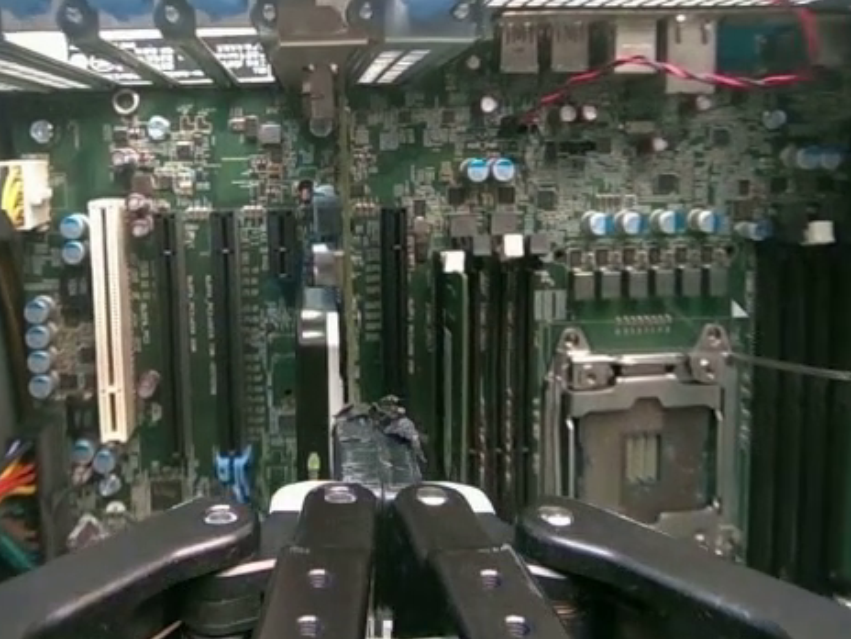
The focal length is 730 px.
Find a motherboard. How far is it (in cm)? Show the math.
Position in the image: (508, 254)
Edges: (25, 255), (758, 295)
Size in pixels = √((758 − 25)² + (295 − 255)²) = 734 px
Real size ≈ 27.5 cm
Depth = focal length × real size / size in pixels = 730 × 27.5 / 734 = 27.4 cm
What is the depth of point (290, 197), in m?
0.264
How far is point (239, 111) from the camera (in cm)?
26.1
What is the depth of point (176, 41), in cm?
15.6
